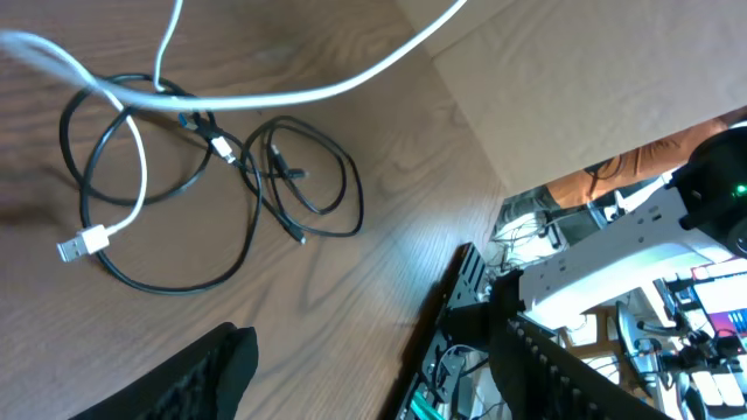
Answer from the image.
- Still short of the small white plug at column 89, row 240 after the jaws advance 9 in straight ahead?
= Nope.
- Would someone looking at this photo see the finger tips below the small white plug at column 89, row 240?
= Yep.
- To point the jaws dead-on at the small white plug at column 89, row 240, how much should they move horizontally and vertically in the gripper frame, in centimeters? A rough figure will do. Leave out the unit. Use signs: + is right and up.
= (-20, -6)
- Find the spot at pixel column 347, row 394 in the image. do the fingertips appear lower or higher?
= Higher.
